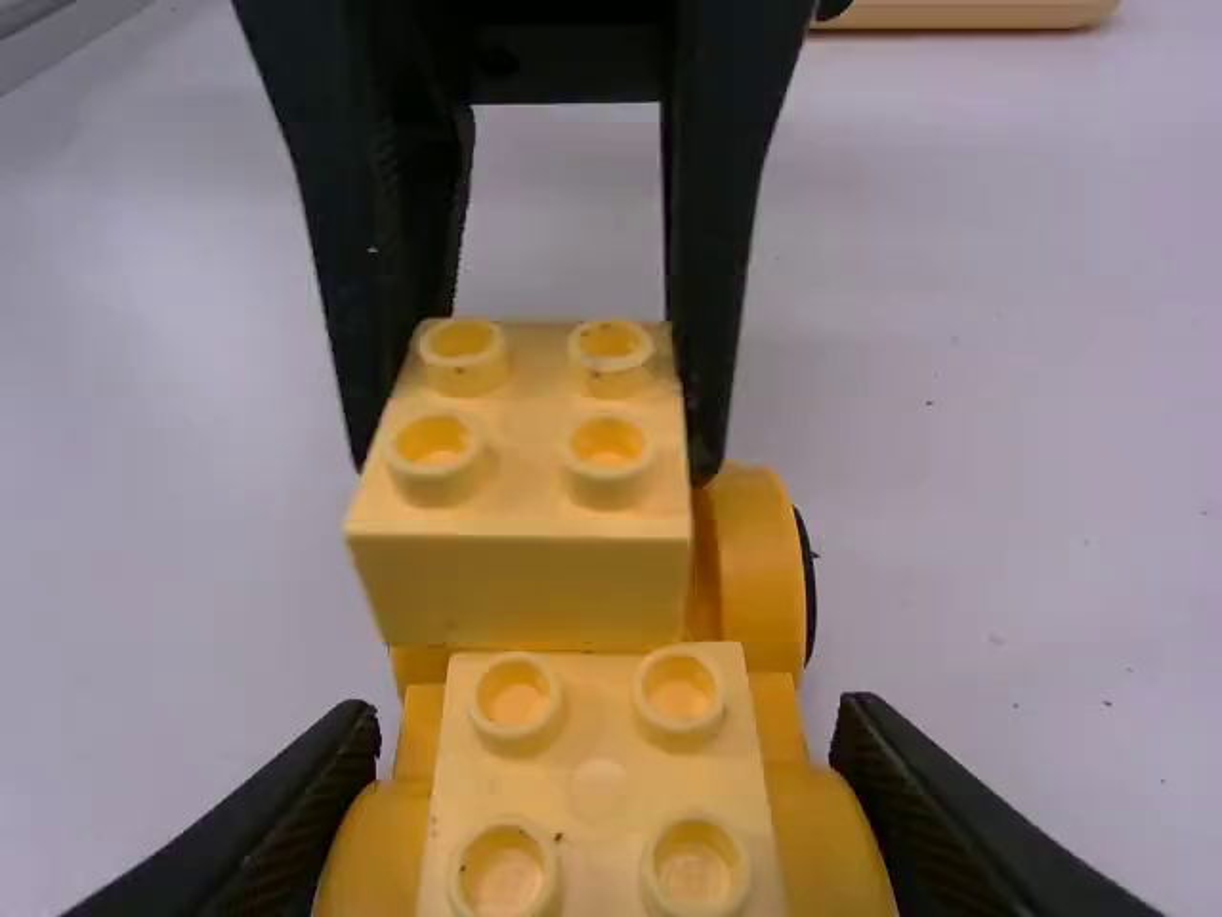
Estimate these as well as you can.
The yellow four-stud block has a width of 3.2 cm.
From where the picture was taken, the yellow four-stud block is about 7.4 cm away.
